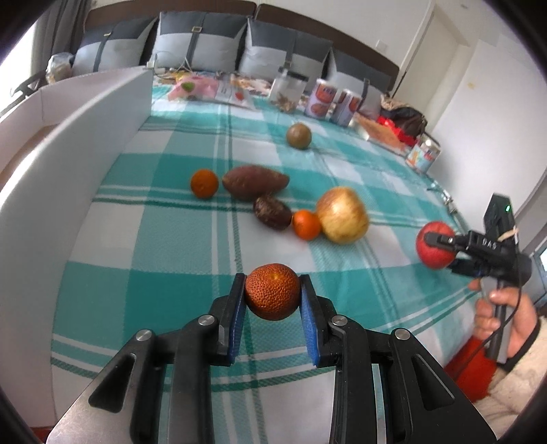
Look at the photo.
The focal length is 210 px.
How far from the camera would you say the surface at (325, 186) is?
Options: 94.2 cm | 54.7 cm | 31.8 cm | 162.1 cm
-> 31.8 cm
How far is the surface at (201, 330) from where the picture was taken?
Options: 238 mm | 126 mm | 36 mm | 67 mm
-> 67 mm
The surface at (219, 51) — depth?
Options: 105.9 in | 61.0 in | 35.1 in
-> 35.1 in
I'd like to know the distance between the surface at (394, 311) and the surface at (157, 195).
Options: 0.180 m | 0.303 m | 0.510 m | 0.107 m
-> 0.303 m
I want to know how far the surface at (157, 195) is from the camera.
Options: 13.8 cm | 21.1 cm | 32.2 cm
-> 21.1 cm
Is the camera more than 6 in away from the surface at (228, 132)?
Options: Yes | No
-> Yes
